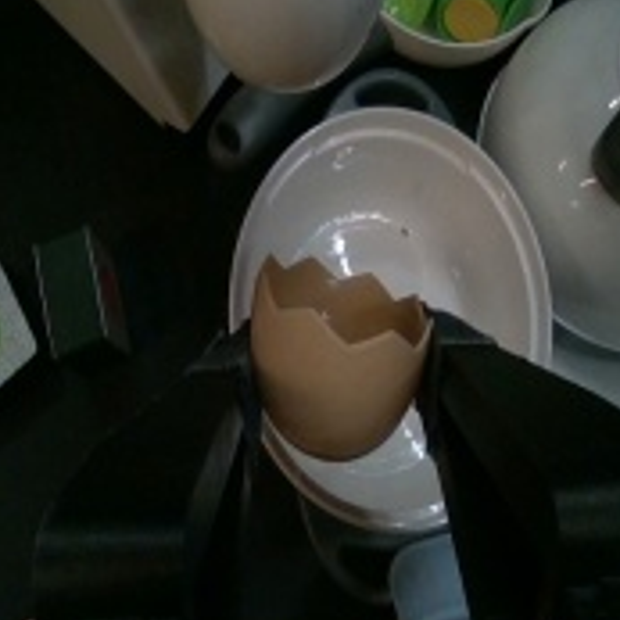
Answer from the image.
Find a white bowl. Give the pixel, then the depth in inches.
Answer:
(396, 202), 10 in
